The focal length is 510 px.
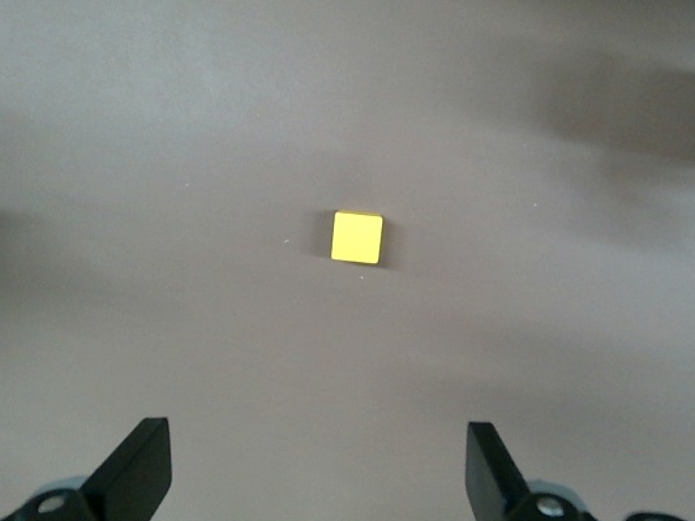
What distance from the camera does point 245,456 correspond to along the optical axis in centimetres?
62.6

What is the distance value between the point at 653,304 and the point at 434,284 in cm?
25.0

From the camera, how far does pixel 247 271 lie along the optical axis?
58.9cm

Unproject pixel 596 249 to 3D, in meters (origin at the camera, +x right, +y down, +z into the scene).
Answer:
(0.280, -0.013, 0.559)

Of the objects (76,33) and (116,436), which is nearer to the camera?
(76,33)

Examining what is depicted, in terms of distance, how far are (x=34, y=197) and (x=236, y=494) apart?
43.4 centimetres

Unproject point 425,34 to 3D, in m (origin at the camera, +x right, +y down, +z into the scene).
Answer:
(0.084, -0.244, 0.536)

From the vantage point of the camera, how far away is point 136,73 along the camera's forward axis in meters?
0.562

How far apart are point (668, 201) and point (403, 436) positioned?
0.404 metres

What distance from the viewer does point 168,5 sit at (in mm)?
548

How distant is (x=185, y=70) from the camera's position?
0.558 meters

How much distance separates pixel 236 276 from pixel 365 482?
0.297 metres

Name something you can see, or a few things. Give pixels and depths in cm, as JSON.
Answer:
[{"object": "block", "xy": [357, 236], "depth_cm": 53.2}]

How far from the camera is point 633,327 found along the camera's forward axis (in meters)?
0.570

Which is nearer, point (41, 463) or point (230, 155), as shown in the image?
point (230, 155)

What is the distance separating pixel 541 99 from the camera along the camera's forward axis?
0.538 meters

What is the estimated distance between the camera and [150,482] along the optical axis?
138 mm

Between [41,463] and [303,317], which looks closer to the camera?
[303,317]
